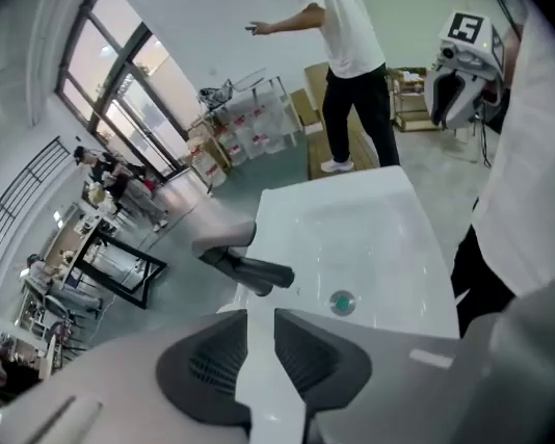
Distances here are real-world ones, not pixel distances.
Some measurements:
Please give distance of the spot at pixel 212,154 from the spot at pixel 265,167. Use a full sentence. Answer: The vector from the spot at pixel 212,154 to the spot at pixel 265,167 has a length of 73 centimetres.
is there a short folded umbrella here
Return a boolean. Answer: False
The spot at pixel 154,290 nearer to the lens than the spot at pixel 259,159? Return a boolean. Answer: True
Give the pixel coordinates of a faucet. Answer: 249,271
